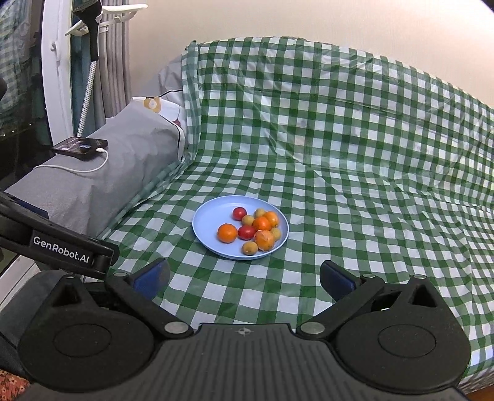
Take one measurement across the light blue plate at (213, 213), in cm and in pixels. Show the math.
True span: about 19.7 cm
Edge pixels: (193, 218), (287, 237)
Span in pixels = sqrt((287 - 193)^2 + (237 - 218)^2) = 96 px
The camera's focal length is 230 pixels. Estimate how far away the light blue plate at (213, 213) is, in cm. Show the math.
Distance from the camera = focal length * true span / span in pixels = 230 * 19.7 / 96 = 47.2 cm
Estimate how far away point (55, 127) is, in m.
0.806
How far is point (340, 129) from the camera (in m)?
0.672
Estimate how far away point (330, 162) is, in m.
0.710
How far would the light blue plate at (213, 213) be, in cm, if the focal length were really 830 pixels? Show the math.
Distance from the camera = focal length * true span / span in pixels = 830 * 19.7 / 96 = 170.3 cm
